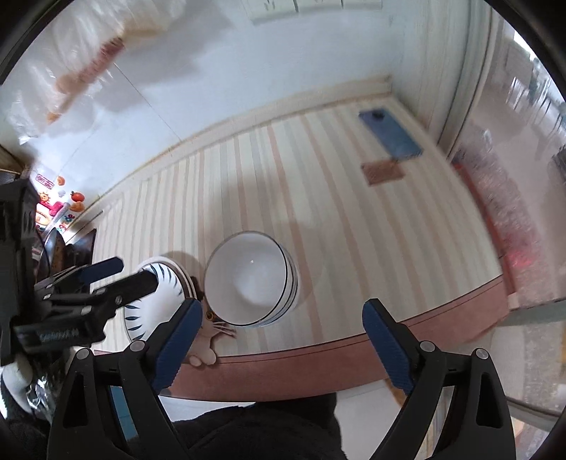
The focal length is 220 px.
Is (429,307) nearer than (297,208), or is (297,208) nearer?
(429,307)

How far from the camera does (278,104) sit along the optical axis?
1.426 ft

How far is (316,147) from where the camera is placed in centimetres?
41.3

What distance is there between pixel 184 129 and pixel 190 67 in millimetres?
167

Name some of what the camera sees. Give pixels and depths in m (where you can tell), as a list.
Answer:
- bowls [248,280]
- plates [168,280]: 0.360 m

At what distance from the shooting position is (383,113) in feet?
1.323

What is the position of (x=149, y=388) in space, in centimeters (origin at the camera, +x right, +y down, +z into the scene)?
(-4.2, 4.7, 4.7)

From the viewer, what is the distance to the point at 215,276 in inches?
10.70

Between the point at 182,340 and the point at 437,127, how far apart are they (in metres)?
0.608

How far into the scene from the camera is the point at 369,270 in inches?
12.17

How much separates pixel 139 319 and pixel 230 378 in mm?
216

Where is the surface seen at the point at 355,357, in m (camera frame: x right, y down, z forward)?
(0.106, 0.170, 0.269)

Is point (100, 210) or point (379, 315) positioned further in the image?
point (100, 210)

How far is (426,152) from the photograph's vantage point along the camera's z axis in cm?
34.9

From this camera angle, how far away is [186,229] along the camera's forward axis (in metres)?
0.421

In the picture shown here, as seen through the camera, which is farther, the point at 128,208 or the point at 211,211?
the point at 128,208

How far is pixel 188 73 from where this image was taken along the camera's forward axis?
30.9cm

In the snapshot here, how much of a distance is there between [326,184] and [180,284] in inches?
12.13
